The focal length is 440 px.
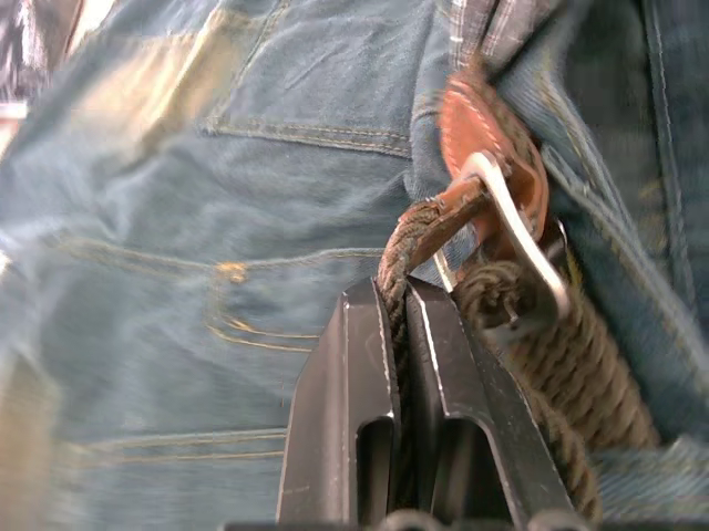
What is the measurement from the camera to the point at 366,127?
0.206m

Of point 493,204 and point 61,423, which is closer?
point 493,204

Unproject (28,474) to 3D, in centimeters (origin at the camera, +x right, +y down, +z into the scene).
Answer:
(-14.3, 9.2, 19.0)

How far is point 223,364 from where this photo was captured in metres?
0.180

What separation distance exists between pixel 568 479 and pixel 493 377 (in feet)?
0.085

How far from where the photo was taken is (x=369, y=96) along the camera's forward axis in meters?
0.214

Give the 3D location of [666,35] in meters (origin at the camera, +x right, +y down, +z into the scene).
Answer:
(0.106, -0.078, 0.147)

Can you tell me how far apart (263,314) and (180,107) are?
0.164m

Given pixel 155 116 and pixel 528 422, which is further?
pixel 155 116

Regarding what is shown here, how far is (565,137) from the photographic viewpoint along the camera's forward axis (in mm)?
101

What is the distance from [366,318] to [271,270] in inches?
4.81

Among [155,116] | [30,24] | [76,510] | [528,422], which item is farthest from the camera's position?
[30,24]

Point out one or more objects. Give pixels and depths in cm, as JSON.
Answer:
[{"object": "braided belt", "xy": [576, 366], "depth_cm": 9.0}, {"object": "buckle", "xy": [521, 239], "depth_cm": 8.9}]

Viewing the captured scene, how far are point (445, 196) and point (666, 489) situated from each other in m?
0.072

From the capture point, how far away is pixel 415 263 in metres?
0.094

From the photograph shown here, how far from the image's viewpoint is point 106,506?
6.87 inches

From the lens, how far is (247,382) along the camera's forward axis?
17.3 cm

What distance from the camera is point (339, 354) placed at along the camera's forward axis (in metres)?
0.068
